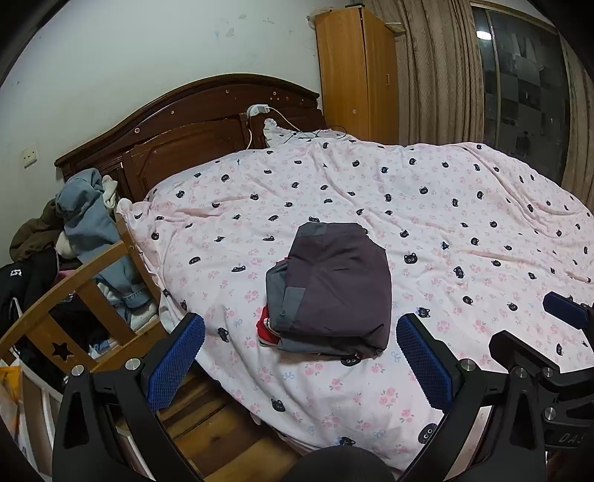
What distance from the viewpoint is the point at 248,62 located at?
1023 mm

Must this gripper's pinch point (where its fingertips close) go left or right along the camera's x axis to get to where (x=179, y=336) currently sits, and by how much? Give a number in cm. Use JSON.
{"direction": "left", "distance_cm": 5.1}

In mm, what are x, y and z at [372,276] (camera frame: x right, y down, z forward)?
(121, 41, 351)

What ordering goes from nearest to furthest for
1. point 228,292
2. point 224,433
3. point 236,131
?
1. point 228,292
2. point 224,433
3. point 236,131

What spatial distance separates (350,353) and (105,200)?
85.7 centimetres

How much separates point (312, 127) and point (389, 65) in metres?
0.968

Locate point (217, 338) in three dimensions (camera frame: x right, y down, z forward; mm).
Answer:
(-163, 179, 421)

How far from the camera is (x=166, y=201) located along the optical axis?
0.660 m

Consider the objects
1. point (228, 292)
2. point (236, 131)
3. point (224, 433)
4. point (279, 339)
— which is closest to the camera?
point (279, 339)

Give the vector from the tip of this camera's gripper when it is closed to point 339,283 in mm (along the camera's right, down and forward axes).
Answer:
(63, 13, 202)

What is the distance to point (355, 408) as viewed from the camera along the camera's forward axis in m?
0.256

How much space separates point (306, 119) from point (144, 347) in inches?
63.84

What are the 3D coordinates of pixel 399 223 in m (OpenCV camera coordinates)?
(0.300, -0.081, 0.622)

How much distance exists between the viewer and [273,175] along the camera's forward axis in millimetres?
872

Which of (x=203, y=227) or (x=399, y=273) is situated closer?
(x=399, y=273)

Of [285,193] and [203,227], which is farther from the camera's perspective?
[285,193]

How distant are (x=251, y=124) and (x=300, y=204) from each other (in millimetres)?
746

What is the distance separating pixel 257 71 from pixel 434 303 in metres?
1.524

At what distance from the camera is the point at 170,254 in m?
0.555

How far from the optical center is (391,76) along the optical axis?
141.4 cm

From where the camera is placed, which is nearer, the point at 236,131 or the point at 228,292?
the point at 228,292

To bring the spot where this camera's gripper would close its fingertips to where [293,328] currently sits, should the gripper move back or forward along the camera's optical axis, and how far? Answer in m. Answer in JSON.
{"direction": "forward", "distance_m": 0.151}

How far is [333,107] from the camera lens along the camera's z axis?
1.535 metres

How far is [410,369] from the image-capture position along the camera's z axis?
27.8 cm

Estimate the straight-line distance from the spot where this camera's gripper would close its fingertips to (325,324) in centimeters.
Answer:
16.6

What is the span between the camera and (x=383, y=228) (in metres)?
0.610

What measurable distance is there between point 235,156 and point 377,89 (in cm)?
126.8
